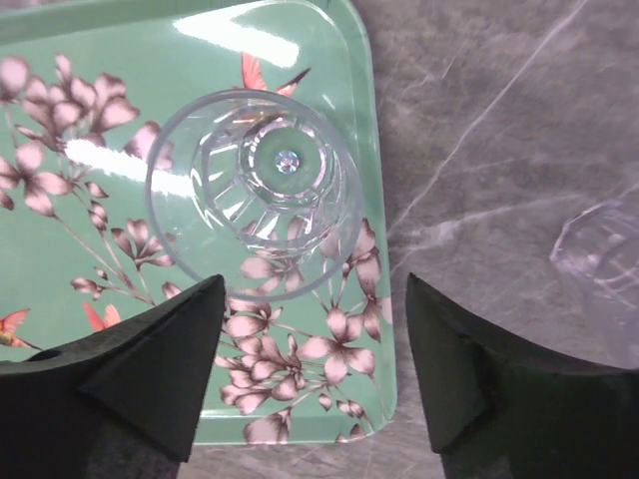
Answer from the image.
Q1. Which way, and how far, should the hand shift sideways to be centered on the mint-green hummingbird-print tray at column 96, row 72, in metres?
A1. left: 0.126 m

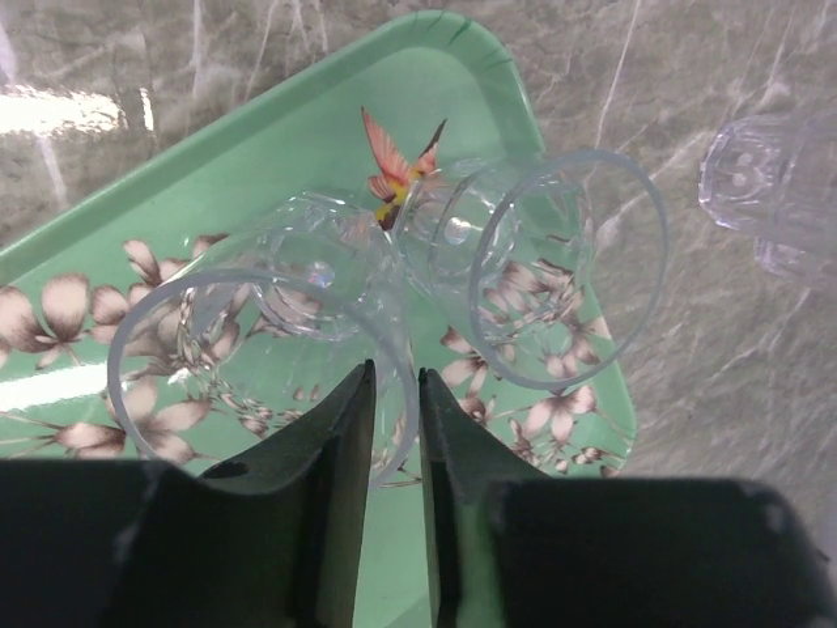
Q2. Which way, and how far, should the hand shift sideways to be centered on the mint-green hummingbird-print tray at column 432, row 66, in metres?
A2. right: 0.011 m

